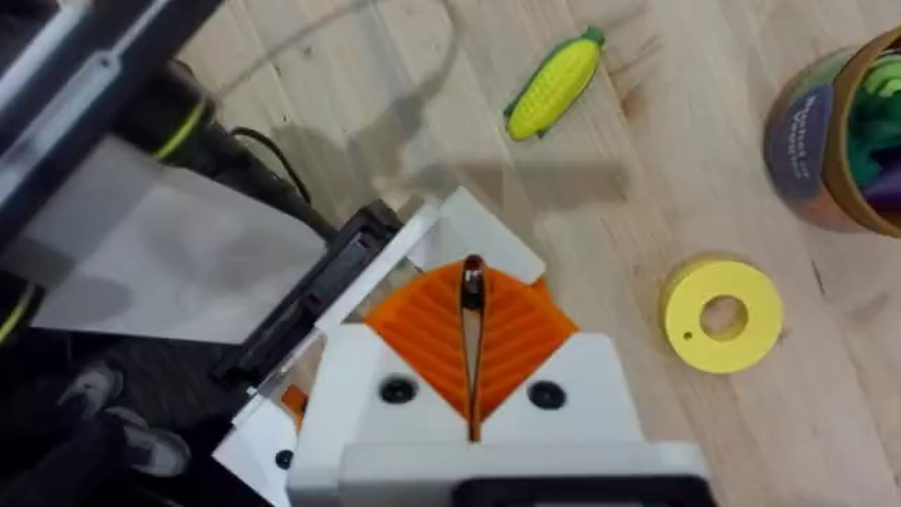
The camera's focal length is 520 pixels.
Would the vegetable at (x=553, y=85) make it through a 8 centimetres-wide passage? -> yes
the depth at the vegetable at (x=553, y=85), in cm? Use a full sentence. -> The z-distance from the camera to the vegetable at (x=553, y=85) is 36.0 centimetres.
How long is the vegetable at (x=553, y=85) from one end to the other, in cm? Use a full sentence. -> End to end, the vegetable at (x=553, y=85) spans about 9.5 centimetres.
